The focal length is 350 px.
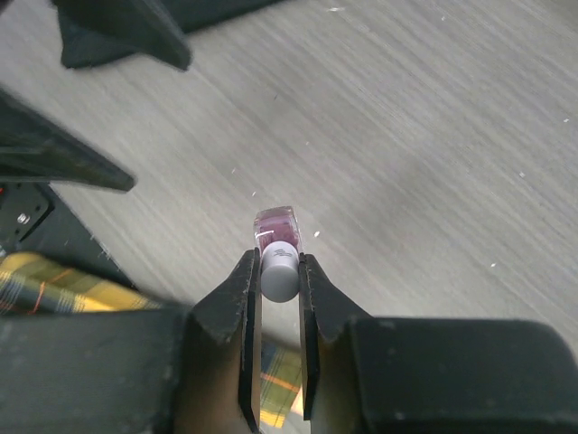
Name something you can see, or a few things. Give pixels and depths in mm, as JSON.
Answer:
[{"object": "purple bottle", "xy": [277, 231], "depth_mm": 159}]

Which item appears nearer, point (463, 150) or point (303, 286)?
point (303, 286)

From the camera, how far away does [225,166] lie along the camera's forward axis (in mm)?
387

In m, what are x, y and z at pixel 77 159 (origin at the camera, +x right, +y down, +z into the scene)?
(-0.086, -0.023, 0.142)

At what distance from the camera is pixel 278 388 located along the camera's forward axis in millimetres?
323

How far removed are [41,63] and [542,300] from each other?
617 mm

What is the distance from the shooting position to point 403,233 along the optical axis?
352 mm

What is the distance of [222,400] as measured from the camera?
61 millimetres

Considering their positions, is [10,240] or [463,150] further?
[10,240]

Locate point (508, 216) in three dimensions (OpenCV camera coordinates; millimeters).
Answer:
(208, 0, 336)

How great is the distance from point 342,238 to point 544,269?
19.0 centimetres

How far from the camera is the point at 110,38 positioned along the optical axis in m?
0.191

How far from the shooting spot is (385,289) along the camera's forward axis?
1.161 feet

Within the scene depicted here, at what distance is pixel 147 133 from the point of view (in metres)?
0.405

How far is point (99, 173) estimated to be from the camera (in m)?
0.150

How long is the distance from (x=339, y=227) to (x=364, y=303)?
0.081 metres

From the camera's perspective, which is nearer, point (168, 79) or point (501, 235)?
point (501, 235)

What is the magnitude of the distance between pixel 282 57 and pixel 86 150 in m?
0.287
